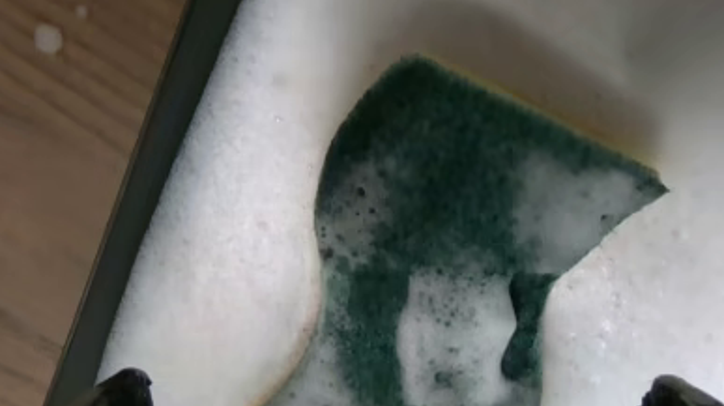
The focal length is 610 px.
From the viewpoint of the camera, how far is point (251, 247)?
186 mm

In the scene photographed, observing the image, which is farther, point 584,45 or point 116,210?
point 116,210

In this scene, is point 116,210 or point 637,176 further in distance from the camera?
point 116,210

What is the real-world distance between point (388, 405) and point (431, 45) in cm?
10.3

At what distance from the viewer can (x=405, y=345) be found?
0.560ft

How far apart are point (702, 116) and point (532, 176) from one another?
51mm

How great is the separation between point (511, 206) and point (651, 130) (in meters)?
0.045

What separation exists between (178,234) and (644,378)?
148mm

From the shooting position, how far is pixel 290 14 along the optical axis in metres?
0.166

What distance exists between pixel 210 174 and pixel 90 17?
55mm

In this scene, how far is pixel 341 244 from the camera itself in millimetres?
167

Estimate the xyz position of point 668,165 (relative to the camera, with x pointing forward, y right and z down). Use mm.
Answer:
(161, 84, -10)

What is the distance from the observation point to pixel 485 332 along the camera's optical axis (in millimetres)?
167

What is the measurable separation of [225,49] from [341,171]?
49 mm

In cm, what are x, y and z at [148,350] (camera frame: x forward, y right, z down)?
(20.2, -6.9, 4.8)

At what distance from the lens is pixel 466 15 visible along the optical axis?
159 millimetres

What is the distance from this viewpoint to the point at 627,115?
0.524 feet

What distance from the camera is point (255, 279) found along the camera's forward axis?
0.189 metres

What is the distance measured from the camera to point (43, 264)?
0.200 m

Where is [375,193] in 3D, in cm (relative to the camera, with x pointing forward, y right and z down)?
(15.9, 0.4, -0.3)
